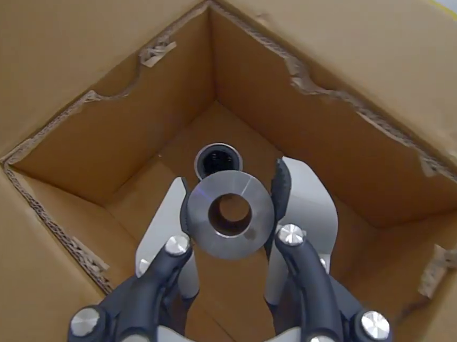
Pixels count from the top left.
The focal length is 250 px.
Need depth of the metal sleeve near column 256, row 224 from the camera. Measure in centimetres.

It's about 9.9 centimetres away.

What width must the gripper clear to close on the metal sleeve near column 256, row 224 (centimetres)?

Approximately 3.6 centimetres.

